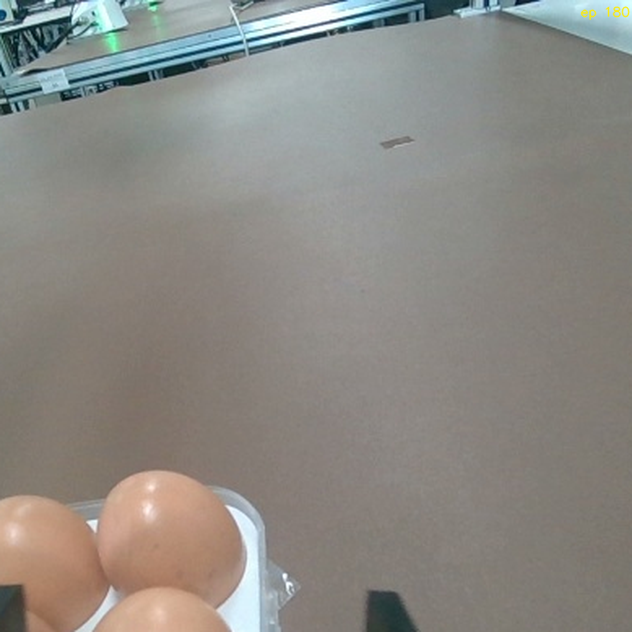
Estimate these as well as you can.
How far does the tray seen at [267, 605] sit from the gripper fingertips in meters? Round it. 0.02 metres
